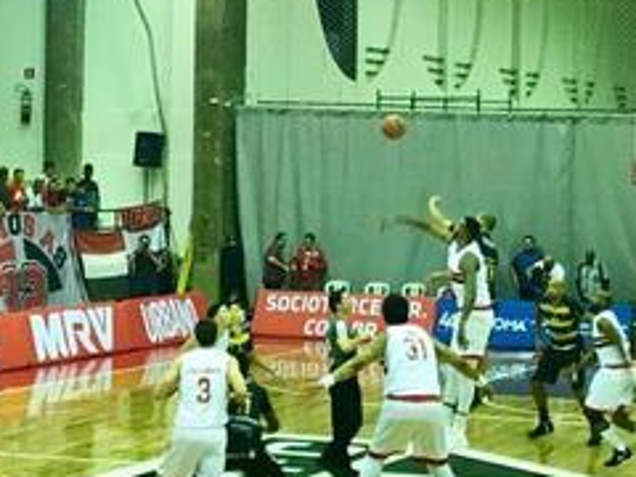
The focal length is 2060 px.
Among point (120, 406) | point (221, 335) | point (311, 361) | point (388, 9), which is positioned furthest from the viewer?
point (388, 9)

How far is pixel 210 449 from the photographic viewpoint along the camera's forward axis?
14817 millimetres

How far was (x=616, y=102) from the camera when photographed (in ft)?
139

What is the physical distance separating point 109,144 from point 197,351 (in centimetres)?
2227

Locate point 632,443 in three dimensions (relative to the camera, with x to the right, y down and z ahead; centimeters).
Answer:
(334, 219, 2209)

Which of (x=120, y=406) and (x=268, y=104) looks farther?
(x=268, y=104)

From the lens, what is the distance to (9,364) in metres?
29.2

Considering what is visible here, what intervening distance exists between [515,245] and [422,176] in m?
2.06

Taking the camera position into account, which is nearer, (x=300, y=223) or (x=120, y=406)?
(x=120, y=406)

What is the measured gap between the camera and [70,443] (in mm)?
21682

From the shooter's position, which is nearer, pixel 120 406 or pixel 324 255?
pixel 120 406

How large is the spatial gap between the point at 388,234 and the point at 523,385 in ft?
30.0

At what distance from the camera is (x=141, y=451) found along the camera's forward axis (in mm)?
21133

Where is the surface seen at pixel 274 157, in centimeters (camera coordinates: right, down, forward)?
(-78, -144, 3675)

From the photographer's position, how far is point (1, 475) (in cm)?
1947

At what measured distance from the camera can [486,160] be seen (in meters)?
36.4

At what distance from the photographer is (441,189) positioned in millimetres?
36594

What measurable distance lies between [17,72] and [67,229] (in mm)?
5410

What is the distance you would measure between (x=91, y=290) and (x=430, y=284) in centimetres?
1314

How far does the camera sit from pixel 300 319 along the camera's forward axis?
35770mm

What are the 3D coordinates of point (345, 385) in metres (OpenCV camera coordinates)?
(0.26, 1.37, 19.32)

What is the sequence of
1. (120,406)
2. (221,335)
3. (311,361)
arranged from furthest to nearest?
(311,361) → (120,406) → (221,335)

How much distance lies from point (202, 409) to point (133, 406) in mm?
10414
